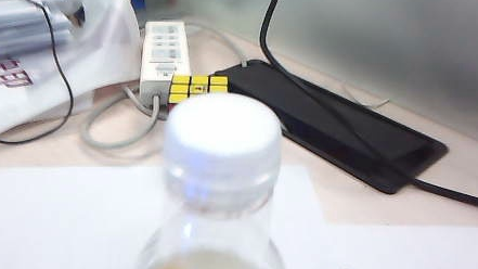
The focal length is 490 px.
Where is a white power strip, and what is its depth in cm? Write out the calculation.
Pixel: (165, 46)
Edges: (142, 62), (188, 65)
Span in pixels = sqrt((188 - 142)**2 + (65 - 62)**2) = 46 px
Physical span ~ 5.4 cm
Depth = focal length * physical span / span in pixels = 490 * 5.4 / 46 = 57.5 cm
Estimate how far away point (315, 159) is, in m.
0.48
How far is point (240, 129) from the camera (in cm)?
16.2
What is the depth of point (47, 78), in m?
0.55
